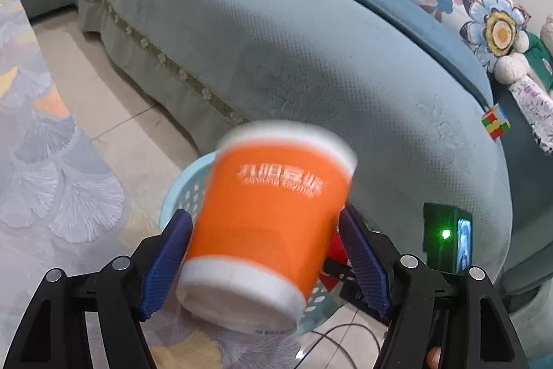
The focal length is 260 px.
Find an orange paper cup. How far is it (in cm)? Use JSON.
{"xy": [271, 225], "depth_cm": 9.6}
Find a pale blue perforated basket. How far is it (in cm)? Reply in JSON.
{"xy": [184, 188], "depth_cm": 30.5}
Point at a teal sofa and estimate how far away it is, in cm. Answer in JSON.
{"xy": [287, 39], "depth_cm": 35.7}
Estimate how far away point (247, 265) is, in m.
0.088
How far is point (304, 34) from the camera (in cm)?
35.5
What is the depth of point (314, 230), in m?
0.102
